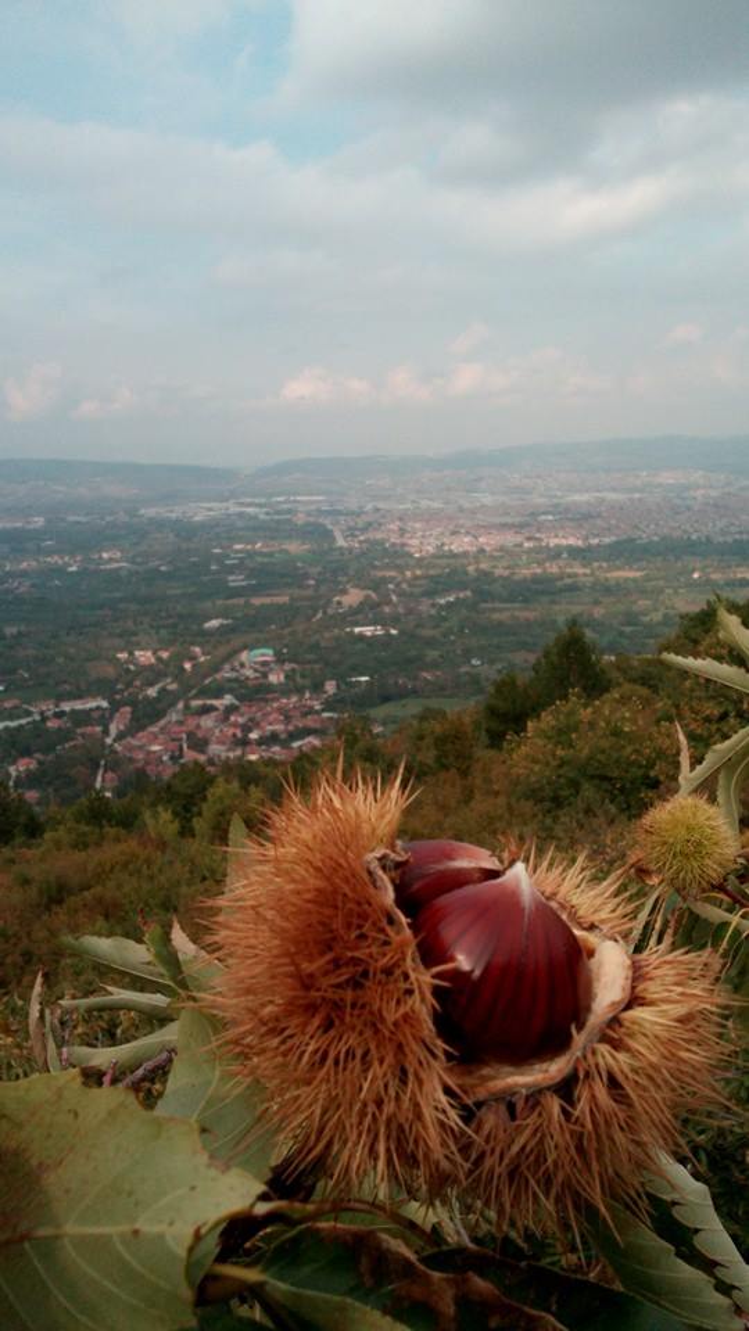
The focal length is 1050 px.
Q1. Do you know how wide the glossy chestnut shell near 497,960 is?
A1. 0.025 m.

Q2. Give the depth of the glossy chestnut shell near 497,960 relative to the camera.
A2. 0.172 m.

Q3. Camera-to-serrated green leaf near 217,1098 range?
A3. 0.173 m.

